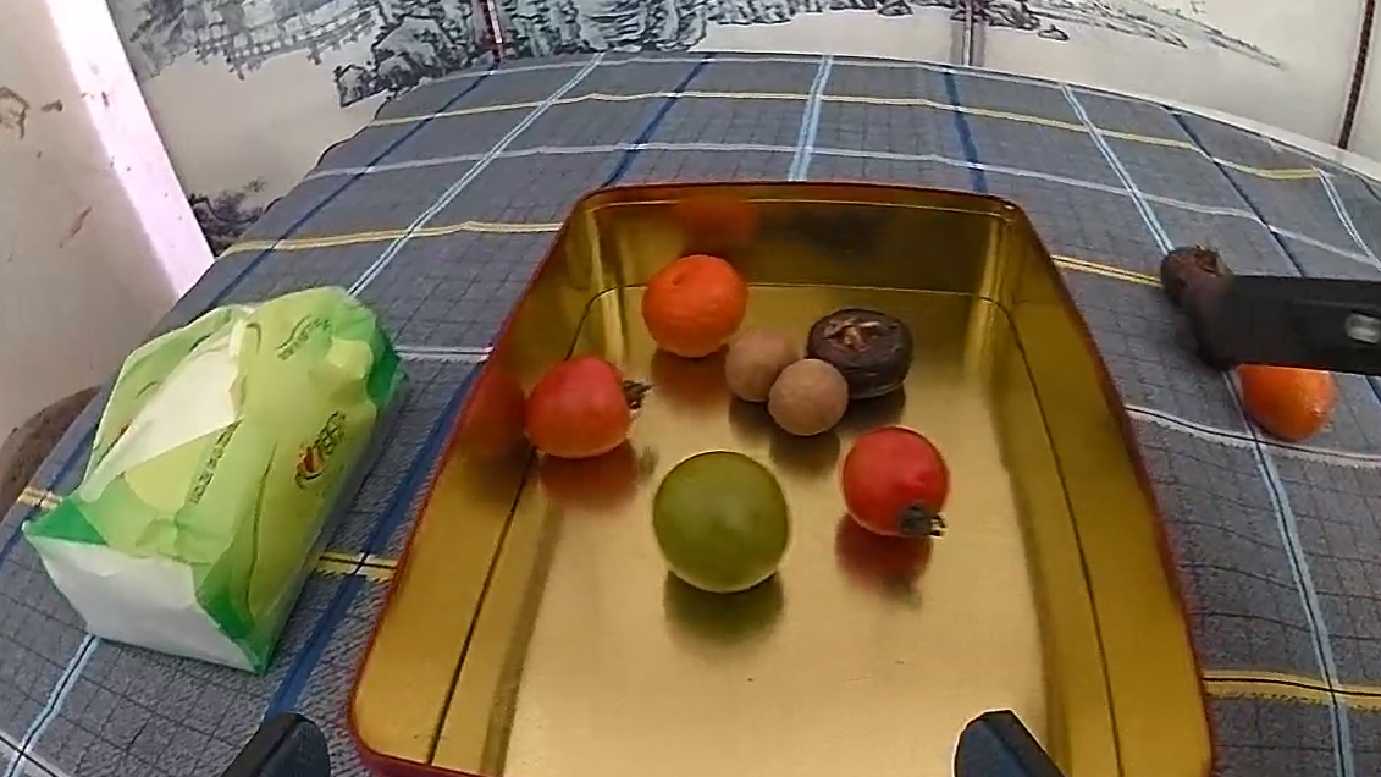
So between the orange seen at (692, 302) and the green tissue pack, which one is the smaller item in reality? Answer: orange
On the image's horizontal axis, does the green tissue pack fall left or right of the orange seen at (692, 302)? Answer: left
In the photo, is the dark brown fruit seen at (868, 346) right or left of the green tissue pack? Answer: right
At a 6 cm opening, is the dark brown fruit seen at (868, 346) too wide for the gripper fingers? Answer yes or no. Answer: No.
Image-space vertical direction needed to move the orange seen at (692, 302) onto the green tissue pack: up or down? Answer: down
